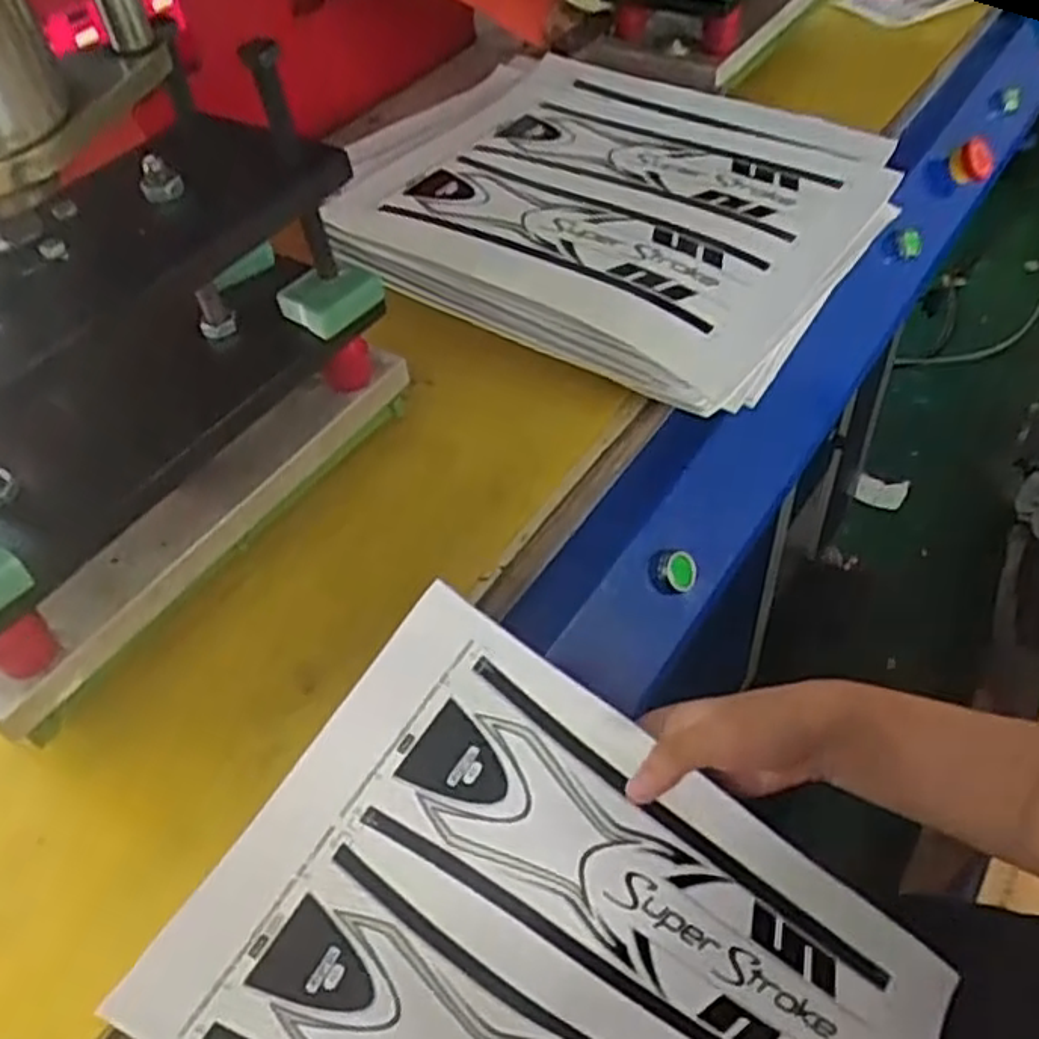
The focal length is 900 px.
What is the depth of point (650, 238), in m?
0.627
